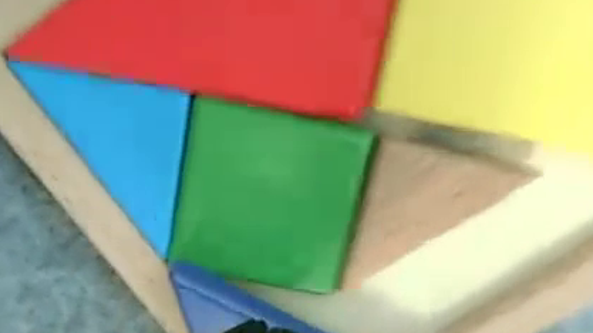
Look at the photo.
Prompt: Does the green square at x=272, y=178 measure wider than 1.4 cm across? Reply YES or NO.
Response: YES

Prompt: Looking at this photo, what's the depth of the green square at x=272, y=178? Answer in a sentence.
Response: The green square at x=272, y=178 has a depth from the camera of 12.6 cm.

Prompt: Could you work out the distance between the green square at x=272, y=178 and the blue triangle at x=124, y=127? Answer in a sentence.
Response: Measured point to point, the green square at x=272, y=178 and the blue triangle at x=124, y=127 are 3.0 cm apart.

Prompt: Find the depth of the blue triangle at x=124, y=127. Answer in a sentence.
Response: The estimated depth of the blue triangle at x=124, y=127 from the camera is 12.2 cm.

